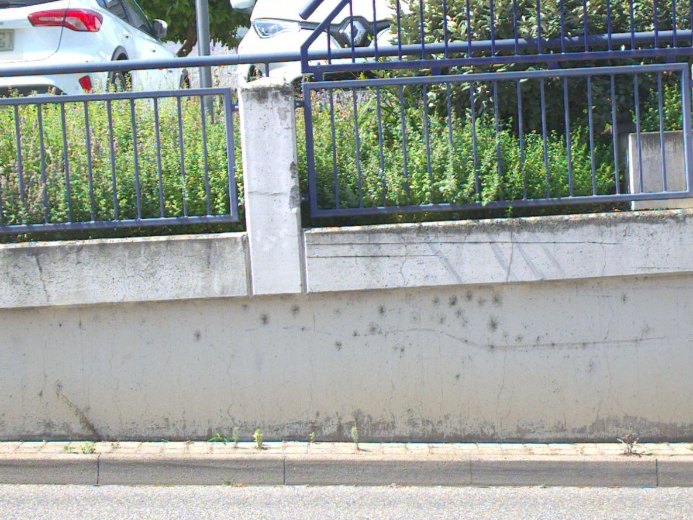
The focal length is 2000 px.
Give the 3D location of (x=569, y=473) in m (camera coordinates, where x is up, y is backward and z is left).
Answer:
(-1.13, -10.75, -1.20)

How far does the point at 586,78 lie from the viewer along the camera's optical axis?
1112 cm

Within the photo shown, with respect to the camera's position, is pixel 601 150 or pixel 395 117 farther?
pixel 395 117

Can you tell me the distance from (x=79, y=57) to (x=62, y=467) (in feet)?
12.7

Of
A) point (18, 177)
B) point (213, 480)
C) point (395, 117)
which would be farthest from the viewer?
point (395, 117)

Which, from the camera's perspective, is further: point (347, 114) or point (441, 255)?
point (347, 114)

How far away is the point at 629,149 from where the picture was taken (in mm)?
11454

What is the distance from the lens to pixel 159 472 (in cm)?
1076

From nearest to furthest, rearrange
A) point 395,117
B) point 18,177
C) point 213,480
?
point 213,480
point 18,177
point 395,117

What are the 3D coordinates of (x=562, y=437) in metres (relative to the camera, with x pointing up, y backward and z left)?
(-0.99, -11.25, -1.21)

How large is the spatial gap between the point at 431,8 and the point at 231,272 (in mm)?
2380

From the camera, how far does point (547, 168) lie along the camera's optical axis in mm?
11300

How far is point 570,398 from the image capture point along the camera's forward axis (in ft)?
36.8

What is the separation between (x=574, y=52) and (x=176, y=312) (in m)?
2.69

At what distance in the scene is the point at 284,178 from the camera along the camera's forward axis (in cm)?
1101

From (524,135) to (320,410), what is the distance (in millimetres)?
2248

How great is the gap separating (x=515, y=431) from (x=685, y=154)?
1835 millimetres

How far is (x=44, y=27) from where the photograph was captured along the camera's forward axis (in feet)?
44.9

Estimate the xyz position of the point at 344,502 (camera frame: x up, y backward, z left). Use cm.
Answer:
(-124, -1037, 1)

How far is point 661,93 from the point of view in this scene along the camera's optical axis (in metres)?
11.8

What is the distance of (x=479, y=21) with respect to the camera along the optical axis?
11810mm

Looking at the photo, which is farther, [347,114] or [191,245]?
[347,114]

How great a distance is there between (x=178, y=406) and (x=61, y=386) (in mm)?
670
